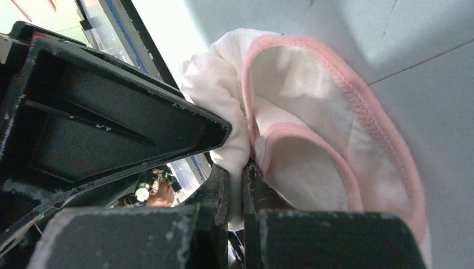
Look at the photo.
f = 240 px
[request] teleop check: sideways distance from claw to the cloth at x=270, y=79?
[reply] Right: 1.3 centimeters.
